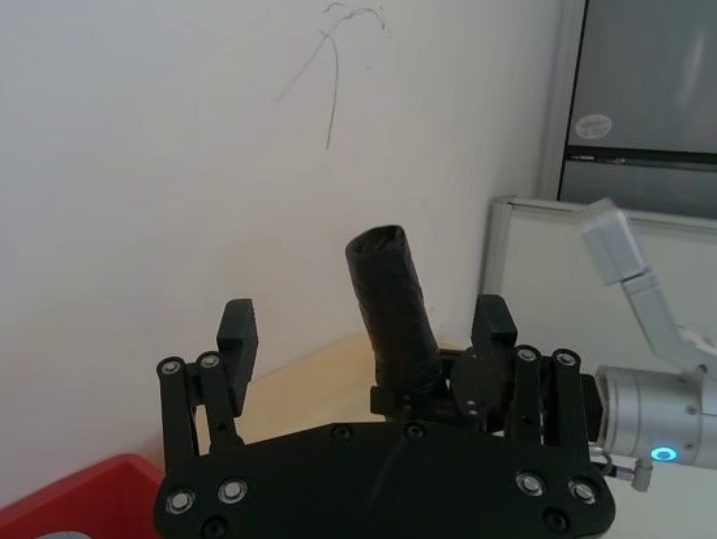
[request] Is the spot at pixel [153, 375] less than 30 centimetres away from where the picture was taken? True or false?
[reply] False
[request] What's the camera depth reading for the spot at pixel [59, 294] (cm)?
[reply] Approx. 34 centimetres
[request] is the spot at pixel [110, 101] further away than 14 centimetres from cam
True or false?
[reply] True
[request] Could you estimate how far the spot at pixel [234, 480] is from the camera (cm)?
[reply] Approx. 11 centimetres
